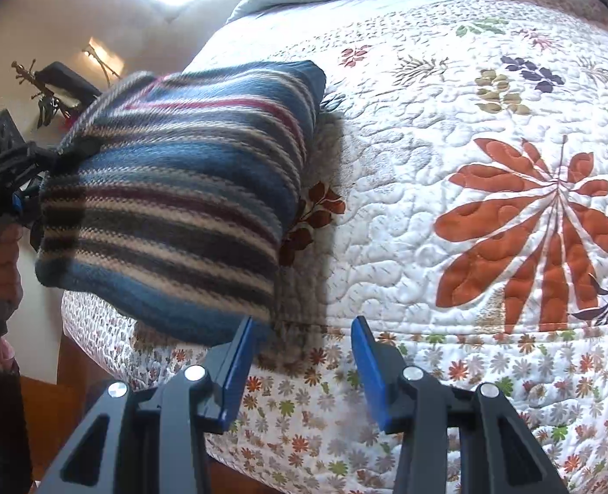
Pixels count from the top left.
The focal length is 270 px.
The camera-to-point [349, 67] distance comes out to 32.7 centimetres.
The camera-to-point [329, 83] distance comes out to 32.3 centimetres.
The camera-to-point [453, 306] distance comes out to 15.2 centimetres.
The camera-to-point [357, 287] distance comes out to 19.1 centimetres.
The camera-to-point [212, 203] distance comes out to 15.5 centimetres.
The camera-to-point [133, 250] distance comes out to 15.2 centimetres.
